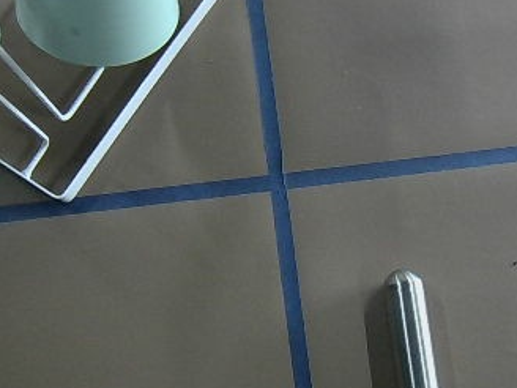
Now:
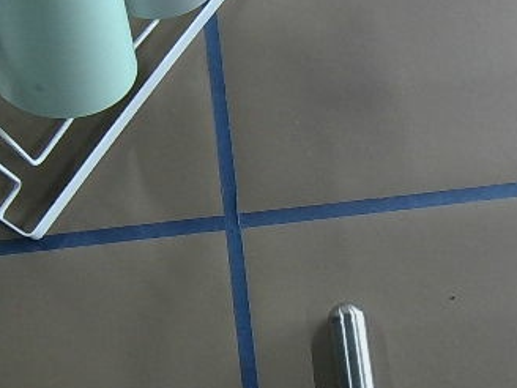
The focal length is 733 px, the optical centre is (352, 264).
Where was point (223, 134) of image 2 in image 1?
[265, 87]
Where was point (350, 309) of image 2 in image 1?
[408, 276]
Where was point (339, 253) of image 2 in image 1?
[393, 215]
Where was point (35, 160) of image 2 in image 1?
[64, 114]
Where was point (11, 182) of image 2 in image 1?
[39, 139]
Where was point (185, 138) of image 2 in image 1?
[224, 90]
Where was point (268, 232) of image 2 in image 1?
[316, 193]
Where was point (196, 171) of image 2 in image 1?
[237, 126]
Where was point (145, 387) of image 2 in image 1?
[188, 360]
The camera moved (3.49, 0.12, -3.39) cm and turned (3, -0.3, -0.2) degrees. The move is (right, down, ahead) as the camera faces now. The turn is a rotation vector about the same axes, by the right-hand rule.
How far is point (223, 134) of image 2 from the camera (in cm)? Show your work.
In image 1: (265, 87)
Lens distortion: small
Without the rotation = (265, 87) rotated by (-3, 0.3, 0.2) degrees = (270, 127)
Disparity in x = 270 - 223 = 47 px
Pixels from centre = 270 - 352 = -82 px
Depth = (focal length * move right - pixels from centre * move ahead) / disparity = (733 * 3.49 - (-82) * (-3.39)) / 47 = (2558.17 - 277.98) / 47 = 2280.19 / 47 = 48.5 cm
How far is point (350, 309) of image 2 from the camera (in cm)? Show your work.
In image 1: (408, 276)
Lens distortion: small
Without the rotation = (408, 276) rotated by (-3, 0.3, 0.2) degrees = (412, 315)
Disparity in x = 412 - 350 = 62 px
Pixels from centre = 412 - 352 = 60 px
Depth = (focal length * move right - pixels from centre * move ahead) / disparity = (733 * 3.49 - 60 * (-3.39)) / 62 = (2558.17 - (-203.4)) / 62 = 2761.57 / 62 = 44.5 cm
